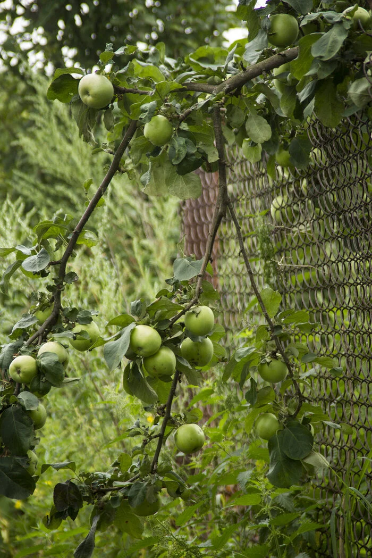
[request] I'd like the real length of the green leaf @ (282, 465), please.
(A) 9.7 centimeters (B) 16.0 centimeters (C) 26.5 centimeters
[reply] (A)
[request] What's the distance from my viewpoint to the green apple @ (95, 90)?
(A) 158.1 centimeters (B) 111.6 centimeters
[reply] (A)
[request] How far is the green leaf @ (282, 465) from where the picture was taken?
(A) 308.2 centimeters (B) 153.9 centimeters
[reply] (B)
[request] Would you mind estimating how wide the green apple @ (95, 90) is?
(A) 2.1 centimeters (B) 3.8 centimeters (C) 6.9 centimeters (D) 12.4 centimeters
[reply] (C)
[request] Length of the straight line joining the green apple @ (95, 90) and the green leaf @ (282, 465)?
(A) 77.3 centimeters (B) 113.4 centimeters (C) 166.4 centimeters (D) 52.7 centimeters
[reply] (A)
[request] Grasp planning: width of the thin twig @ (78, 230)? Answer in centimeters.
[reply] 1.4 centimeters
